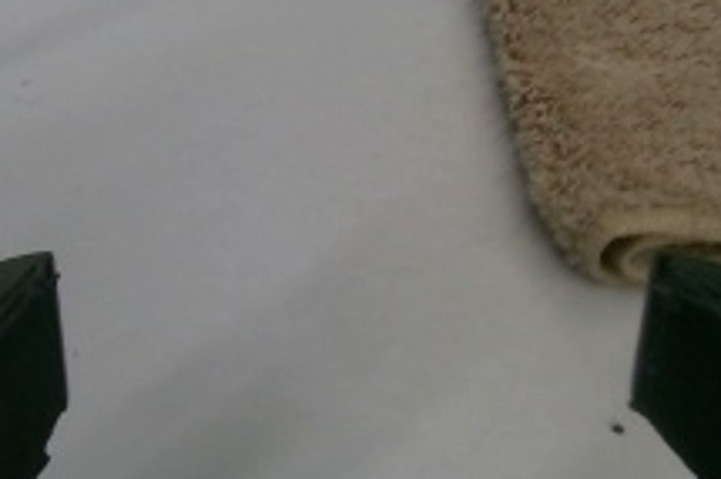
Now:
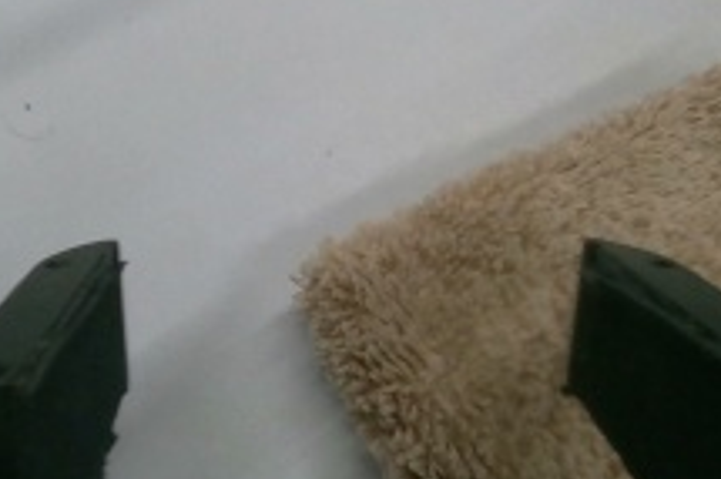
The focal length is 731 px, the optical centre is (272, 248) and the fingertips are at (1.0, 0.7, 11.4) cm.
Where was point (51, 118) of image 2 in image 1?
[44, 90]
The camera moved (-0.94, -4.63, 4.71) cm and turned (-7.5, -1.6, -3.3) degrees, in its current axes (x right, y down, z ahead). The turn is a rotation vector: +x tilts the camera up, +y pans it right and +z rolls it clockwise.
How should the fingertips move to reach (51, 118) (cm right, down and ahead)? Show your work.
Same point in image 1: (44, 90)
Lens distortion: small
With the camera's turn undone = (44, 90) rotated by (7.5, 1.6, 3.3) degrees = (70, -25)
Shift in y = -25 - 118 = -143 px
Pixels from centre = -25 - 248 = -273 px
Depth = (focal length * move down - pixels from centre * move ahead) / shift = (731 * (-4.63) - (-273) * 4.71) / (-143) = (-3384.53 - (-1285.83)) / (-143) = -2098.7 / (-143) = 14.7 cm
Right of the camera = (x - centre x) * depth / focal length = (51 - 272) * 14.7 / 731 = -4.4 cm
Down from the camera = (y - centre y) * depth / focal length = (118 - 248) * 14.7 / 731 = -2.6 cm
From the fingertips = (right, down, depth) - fingertips = (-4.4, -2.6, 14.7) - (1.0, 0.7, 11.4) = (-5.4, -3.3, 3.3) cm
If I closed now, would that point be between the fingertips? no
